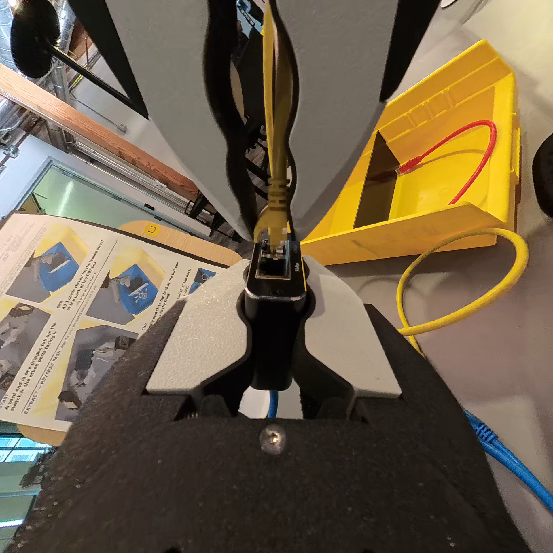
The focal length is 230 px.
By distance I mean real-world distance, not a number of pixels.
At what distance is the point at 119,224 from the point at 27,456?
4880mm

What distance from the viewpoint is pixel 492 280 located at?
245 mm

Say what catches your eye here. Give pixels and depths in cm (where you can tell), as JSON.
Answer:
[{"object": "grey tabletop", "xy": [479, 374], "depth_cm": 22.4}, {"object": "red cord", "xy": [491, 146]}]

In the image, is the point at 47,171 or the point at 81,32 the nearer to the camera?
the point at 47,171

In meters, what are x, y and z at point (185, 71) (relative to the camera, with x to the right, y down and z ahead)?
(-0.024, -0.054, 0.062)

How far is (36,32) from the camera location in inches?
50.29

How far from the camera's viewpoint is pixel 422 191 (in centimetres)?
35.0

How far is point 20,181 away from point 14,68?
122.6 centimetres

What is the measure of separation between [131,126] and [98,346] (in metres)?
5.627

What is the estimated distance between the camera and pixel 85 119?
2.327 meters

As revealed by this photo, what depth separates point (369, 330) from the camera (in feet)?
0.268

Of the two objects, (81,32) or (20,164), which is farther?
(81,32)

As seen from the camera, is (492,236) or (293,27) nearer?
(293,27)

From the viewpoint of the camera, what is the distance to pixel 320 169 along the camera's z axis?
0.073 metres

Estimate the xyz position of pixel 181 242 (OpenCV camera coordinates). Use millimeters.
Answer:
(-172, -61, 418)

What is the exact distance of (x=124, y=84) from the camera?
0.066m

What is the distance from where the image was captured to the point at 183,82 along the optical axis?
0.208ft

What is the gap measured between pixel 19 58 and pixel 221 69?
7.055 feet
